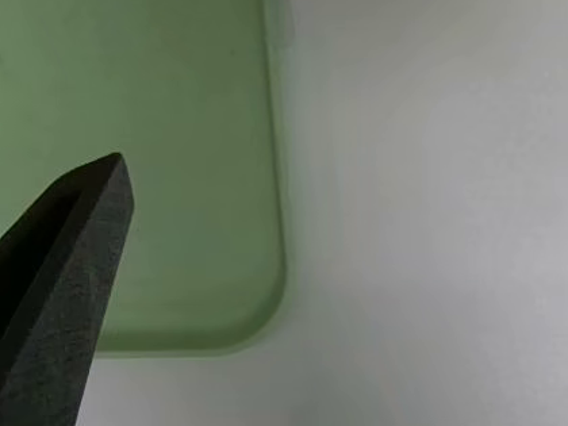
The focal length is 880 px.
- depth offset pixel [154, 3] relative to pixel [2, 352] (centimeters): 23.4
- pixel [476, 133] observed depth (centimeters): 30.7
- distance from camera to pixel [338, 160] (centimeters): 32.0
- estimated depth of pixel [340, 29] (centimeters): 31.2
